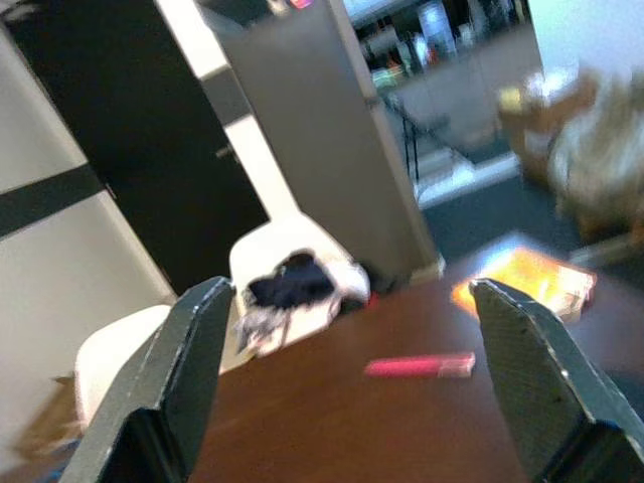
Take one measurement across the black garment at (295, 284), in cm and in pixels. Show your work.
Physical size ≈ 17.6 cm
Opposite edges: (263, 306), (320, 268)
Size in the image = √((320 - 263)² + (306 - 268)²) = 69 px
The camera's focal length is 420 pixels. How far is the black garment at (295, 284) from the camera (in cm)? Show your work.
Distance = focal length · physical size / size in the image = 420 · 17.6 / 69 = 107.1 cm
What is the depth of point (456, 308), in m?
0.56
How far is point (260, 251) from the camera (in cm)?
119.3
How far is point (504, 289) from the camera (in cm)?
9.9
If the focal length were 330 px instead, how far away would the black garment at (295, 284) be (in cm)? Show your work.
Distance = focal length · physical size / size in the image = 330 · 17.6 / 69 = 84.2 cm
